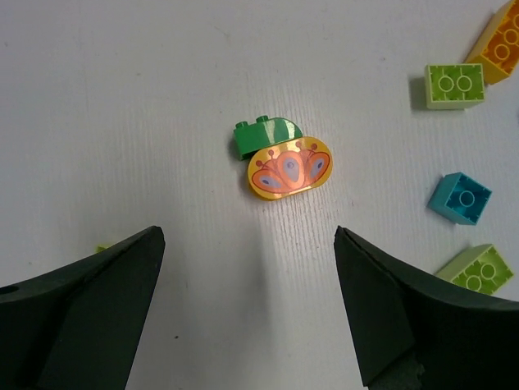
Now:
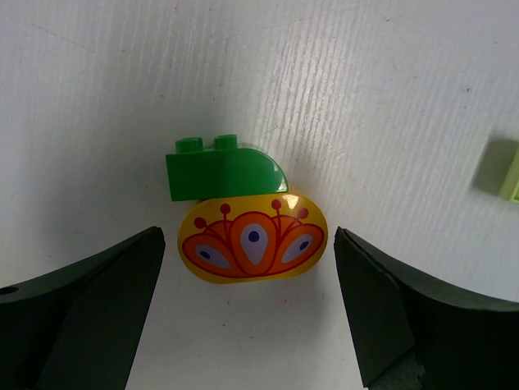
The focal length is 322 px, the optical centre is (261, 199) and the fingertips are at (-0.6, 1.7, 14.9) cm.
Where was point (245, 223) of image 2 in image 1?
[284, 158]
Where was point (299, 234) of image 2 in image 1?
[315, 158]
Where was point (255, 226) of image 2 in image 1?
[289, 159]
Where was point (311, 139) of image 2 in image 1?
[309, 110]
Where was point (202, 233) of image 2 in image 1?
[261, 169]
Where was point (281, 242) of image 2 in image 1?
[306, 166]
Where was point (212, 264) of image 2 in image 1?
[271, 187]
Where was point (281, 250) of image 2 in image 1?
[307, 170]
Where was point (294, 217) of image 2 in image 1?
[310, 149]
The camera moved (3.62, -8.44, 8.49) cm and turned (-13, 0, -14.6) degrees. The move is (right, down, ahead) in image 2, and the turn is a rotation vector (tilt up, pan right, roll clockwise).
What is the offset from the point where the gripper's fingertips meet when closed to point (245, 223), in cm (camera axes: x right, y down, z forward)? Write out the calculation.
Same point in image 1: (284, 158)
Lens distortion: small
Corrected for the turn = (284, 158) rotated by (13, 0, 14.6) degrees = (305, 89)
Shift in y = 89 - 223 = -134 px
Pixels from centre = 89 - 199 = -110 px
Depth = (focal length * move down - pixels from centre * move ahead) / shift = (322 * (-8.44) - (-110) * 8.49) / (-134) = (-2717.68 - (-933.9)) / (-134) = -1783.78 / (-134) = 13.3 cm
Right of the camera = (x - centre x) * depth / focal length = (245 - 261) * 13.3 / 322 = -0.7 cm
Down from the camera = (y - centre y) * depth / focal length = (223 - 199) * 13.3 / 322 = 1.0 cm
From the fingertips = (right, down, depth) - fingertips = (-0.7, 1.0, 13.3) - (-0.6, 1.7, 14.9) = (-0.1, -0.7, -1.6) cm
Would the fingertips close on that exact spot? maybe
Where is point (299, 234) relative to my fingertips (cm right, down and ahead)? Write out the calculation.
Same point in image 1: (315, 158)
Lens distortion: small
Corrected for the turn = (315, 158) rotated by (13, 0, 14.6) degrees = (336, 97)
Shift in y = 97 - 234 = -137 px
Pixels from centre = 97 - 199 = -102 px
Depth = (focal length * move down - pixels from centre * move ahead) / shift = (322 * (-8.44) - (-102) * 8.49) / (-137) = (-2717.68 - (-865.98)) / (-137) = -1851.7 / (-137) = 13.5 cm
Right of the camera = (x - centre x) * depth / focal length = (299 - 261) * 13.5 / 322 = 1.6 cm
Down from the camera = (y - centre y) * depth / focal length = (234 - 199) * 13.5 / 322 = 1.5 cm
From the fingertips = (right, down, depth) - fingertips = (1.6, 1.5, 13.5) - (-0.6, 1.7, 14.9) = (2.2, -0.2, -1.4) cm
Would the fingertips close on that exact spot? maybe
